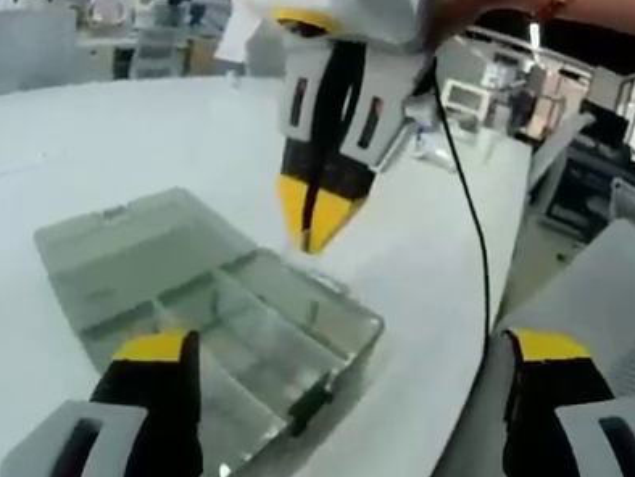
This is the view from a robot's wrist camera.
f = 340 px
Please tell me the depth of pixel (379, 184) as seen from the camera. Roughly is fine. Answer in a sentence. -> The camera's distance to pixel (379, 184) comes out to 57 cm.
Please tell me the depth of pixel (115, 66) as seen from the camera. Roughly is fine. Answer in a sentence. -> The camera's distance to pixel (115, 66) comes out to 227 cm.
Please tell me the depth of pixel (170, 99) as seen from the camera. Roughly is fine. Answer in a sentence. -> The camera's distance to pixel (170, 99) comes out to 79 cm.
